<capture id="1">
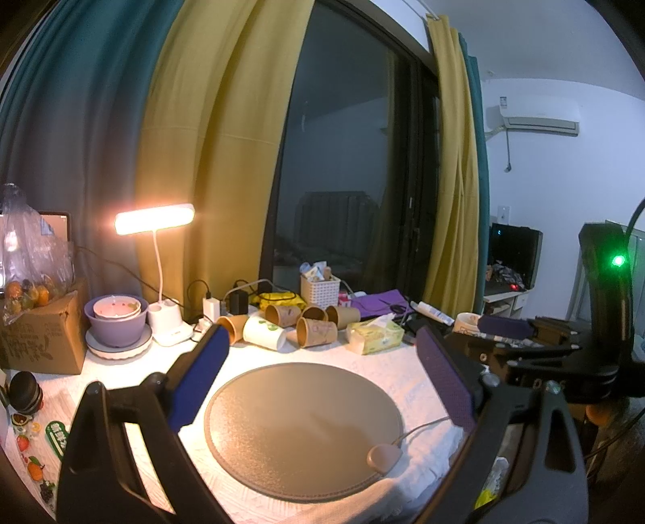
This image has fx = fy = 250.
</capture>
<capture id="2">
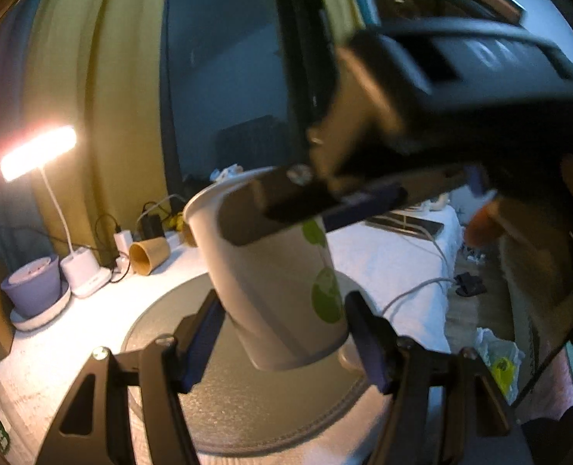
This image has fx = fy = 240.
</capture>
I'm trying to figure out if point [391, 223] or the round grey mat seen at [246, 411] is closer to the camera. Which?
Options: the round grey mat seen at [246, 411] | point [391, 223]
the round grey mat seen at [246, 411]
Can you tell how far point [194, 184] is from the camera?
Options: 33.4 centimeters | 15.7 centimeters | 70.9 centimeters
70.9 centimeters
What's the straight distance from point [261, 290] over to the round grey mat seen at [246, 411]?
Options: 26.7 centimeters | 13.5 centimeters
13.5 centimeters
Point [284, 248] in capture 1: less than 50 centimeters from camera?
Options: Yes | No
No
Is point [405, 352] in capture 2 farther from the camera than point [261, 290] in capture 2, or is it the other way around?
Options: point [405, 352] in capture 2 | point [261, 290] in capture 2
point [261, 290] in capture 2
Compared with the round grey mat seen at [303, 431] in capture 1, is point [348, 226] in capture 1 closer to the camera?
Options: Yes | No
No
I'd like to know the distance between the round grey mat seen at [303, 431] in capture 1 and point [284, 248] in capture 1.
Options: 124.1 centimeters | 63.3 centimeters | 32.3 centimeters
63.3 centimeters
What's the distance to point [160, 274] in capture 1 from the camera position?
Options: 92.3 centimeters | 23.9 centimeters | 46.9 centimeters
46.9 centimeters
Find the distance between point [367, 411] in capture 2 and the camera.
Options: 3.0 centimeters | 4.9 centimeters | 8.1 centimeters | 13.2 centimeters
13.2 centimeters
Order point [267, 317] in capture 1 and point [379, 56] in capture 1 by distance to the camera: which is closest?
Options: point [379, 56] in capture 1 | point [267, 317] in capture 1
point [267, 317] in capture 1
